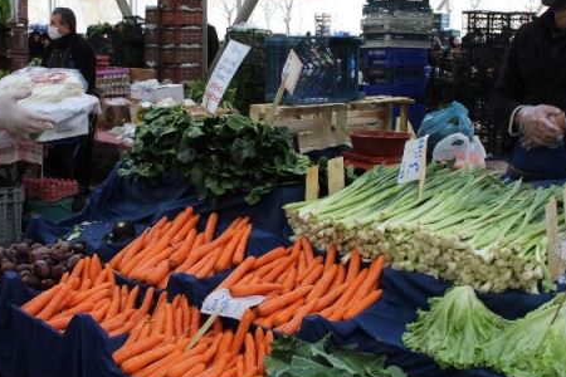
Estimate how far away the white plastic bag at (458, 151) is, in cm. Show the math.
Endpoints: (432, 154), (486, 154)
Actual size ≈ 29.8 cm
Size in the image = 486 − 432 = 54 px
Focal length ≈ 770 px
Depth = focal length × actual size ÷ size in the image = 770 × 29.8 ÷ 54 = 424.9 cm
